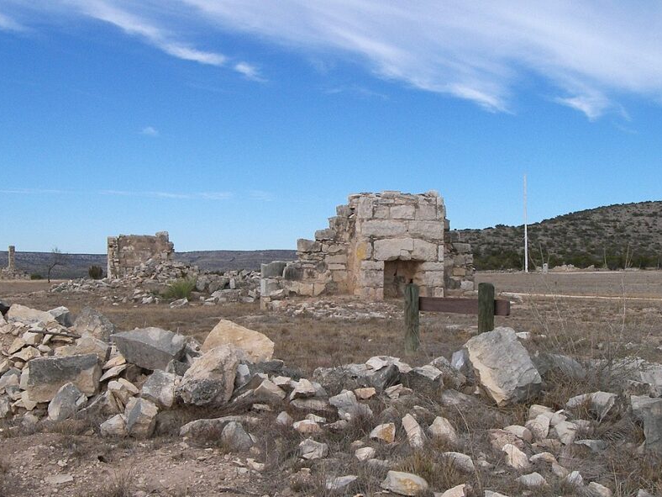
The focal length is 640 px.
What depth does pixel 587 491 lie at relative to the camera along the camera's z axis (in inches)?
146

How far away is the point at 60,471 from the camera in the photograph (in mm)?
4117

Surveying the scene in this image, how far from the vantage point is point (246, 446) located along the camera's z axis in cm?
449

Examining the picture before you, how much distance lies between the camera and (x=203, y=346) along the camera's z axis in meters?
6.80

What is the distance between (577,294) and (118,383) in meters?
15.2

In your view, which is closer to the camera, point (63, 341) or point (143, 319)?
point (63, 341)

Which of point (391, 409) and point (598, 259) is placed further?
point (598, 259)

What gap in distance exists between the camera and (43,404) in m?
5.49

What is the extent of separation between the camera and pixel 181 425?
16.1 feet

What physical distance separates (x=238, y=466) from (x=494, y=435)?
1817 mm

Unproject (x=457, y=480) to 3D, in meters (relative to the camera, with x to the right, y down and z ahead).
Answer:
(0.76, 1.40, 3.87)

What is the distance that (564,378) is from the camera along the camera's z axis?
17.8ft

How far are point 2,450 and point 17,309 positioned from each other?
4049 mm

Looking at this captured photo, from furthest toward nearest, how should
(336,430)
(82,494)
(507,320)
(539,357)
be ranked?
(507,320)
(539,357)
(336,430)
(82,494)

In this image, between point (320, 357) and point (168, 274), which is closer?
point (320, 357)

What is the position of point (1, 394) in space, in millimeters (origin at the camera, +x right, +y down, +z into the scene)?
(-3026, 1342, 5781)

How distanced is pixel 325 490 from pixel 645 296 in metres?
16.2

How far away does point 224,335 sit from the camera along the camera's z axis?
6.84 metres

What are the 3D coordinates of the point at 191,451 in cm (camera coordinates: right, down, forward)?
(-99, 143, 447)

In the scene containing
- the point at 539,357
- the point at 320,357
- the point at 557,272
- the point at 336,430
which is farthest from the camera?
the point at 557,272

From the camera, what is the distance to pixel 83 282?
25.9 m

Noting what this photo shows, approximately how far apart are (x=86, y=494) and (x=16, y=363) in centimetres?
307

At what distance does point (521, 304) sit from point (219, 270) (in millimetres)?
14672
